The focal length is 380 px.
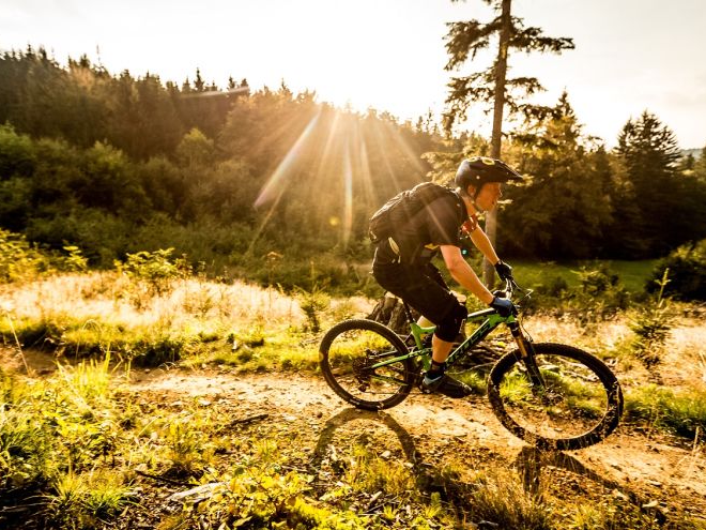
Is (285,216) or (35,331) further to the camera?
(285,216)

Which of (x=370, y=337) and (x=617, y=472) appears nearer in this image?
(x=617, y=472)

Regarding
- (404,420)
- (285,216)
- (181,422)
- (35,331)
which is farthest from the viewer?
(285,216)

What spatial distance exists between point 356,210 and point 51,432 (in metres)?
32.8

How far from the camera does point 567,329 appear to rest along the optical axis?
10.7 metres

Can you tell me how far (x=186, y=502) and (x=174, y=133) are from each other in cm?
4835

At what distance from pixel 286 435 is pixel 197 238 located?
25377mm

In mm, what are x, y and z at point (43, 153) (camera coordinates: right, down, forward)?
(-23917, -8578, 27463)

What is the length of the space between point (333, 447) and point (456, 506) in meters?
1.29

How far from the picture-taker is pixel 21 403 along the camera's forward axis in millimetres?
3243

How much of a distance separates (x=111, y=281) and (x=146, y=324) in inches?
195

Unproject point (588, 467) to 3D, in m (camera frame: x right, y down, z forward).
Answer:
(2.32, 2.01, 3.95)

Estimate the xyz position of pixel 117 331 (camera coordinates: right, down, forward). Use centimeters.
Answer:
(-418, 117, 640)

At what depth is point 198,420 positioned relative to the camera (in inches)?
156

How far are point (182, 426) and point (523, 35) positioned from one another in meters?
16.2

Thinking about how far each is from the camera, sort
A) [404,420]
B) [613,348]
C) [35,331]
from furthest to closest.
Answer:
[613,348]
[35,331]
[404,420]

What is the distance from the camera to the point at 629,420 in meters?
4.98

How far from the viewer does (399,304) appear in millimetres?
7746

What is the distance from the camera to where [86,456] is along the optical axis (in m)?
2.99

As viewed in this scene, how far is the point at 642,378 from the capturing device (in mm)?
6795

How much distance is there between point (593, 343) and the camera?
29.2 feet

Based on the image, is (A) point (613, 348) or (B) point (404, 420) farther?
(A) point (613, 348)

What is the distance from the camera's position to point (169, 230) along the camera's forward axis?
27004mm
